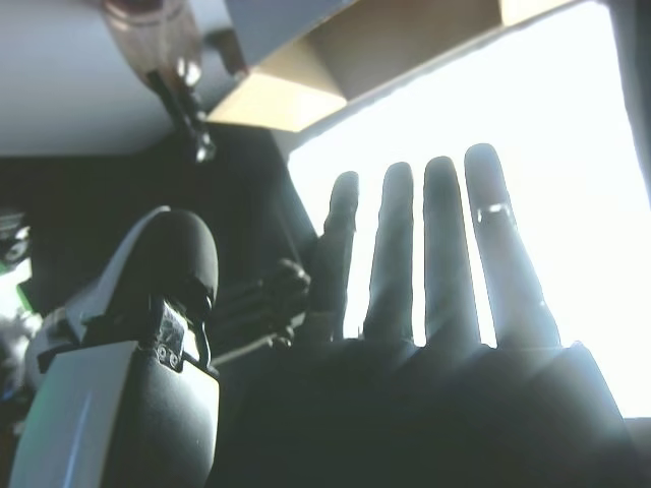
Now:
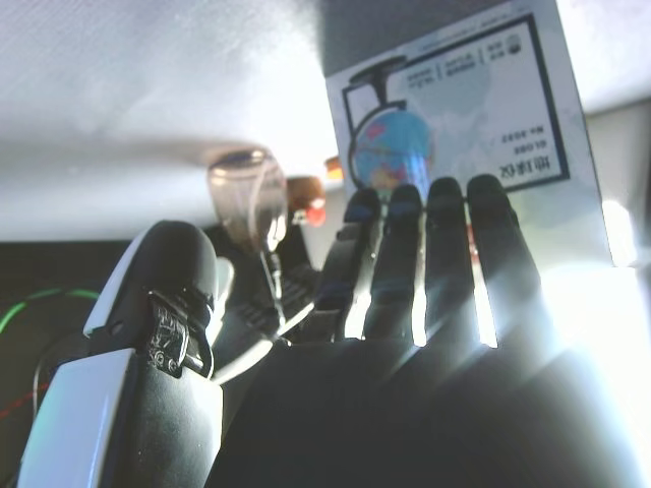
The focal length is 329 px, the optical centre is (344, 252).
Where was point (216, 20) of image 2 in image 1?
out of view
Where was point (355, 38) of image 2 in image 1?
out of view
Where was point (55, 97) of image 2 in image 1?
out of view
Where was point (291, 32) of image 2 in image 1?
out of view
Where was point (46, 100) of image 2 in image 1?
out of view
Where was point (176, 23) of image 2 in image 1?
out of view
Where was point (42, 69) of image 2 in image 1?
out of view
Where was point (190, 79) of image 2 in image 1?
out of view
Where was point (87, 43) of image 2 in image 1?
out of view
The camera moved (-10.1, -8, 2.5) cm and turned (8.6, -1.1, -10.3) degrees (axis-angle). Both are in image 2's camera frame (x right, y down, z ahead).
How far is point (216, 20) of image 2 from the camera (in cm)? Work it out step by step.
Match in image 1: out of view, so can't triangulate
Estimated depth: about 14.2 cm
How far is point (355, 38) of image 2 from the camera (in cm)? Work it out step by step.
Match in image 1: out of view, so can't triangulate
Estimated depth: about 16.5 cm
